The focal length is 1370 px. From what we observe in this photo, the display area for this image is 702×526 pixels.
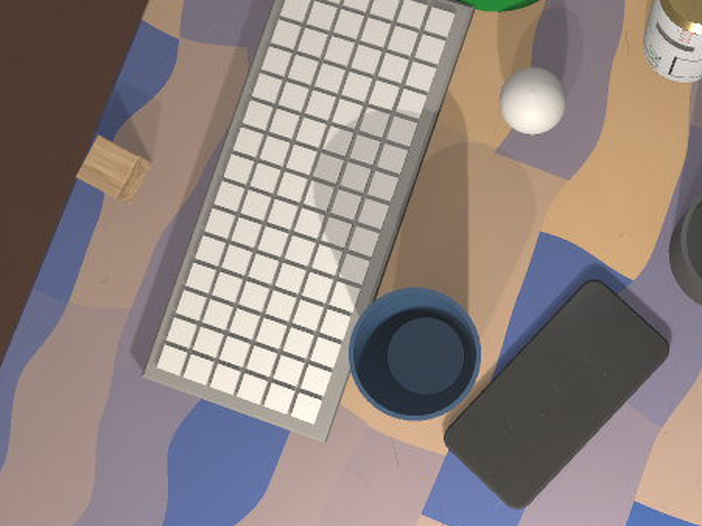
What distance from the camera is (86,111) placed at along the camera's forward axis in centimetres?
185.2

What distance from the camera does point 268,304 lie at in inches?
35.23

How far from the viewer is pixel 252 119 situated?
904 mm

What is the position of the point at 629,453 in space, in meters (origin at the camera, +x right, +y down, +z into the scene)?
(0.177, 0.121, 0.867)

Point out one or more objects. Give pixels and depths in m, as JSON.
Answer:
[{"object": "phone", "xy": [556, 394], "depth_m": 0.869}, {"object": "ball", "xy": [533, 100], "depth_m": 0.852}, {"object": "cube", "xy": [114, 170], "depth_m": 0.899}, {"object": "keyboard", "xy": [308, 193], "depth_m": 0.894}]

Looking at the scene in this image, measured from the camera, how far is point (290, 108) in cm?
90.1

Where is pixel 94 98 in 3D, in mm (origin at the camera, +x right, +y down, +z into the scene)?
(-348, -222, 1851)

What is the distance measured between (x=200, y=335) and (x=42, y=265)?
126 millimetres

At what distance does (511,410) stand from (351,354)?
0.396 feet

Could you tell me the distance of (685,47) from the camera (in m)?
0.789

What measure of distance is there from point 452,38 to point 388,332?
19.7 cm

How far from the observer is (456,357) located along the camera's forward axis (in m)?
0.884

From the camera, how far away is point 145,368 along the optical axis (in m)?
0.904

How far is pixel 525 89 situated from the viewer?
854 mm
